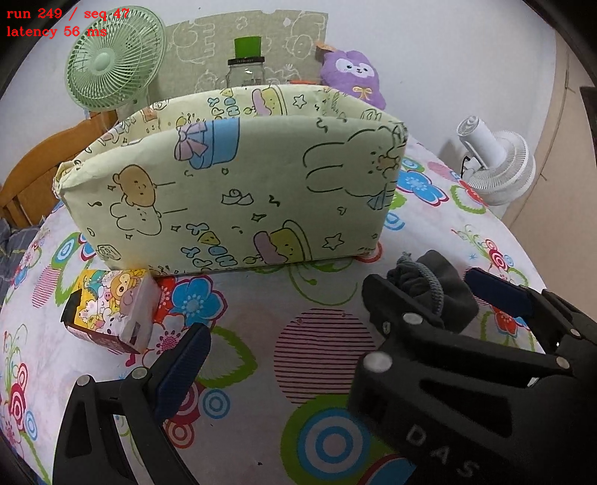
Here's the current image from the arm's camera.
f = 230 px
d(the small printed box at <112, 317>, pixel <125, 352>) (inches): 1.1
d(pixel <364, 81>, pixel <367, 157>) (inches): 17.1
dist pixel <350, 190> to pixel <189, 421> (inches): 5.8
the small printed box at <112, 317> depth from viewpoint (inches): 3.8
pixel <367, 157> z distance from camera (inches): 3.8
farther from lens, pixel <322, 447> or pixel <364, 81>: pixel <364, 81>
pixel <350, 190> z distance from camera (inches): 4.4
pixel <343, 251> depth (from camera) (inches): 5.9
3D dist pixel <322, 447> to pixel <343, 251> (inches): 4.6
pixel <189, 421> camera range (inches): 3.4
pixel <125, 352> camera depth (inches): 4.1
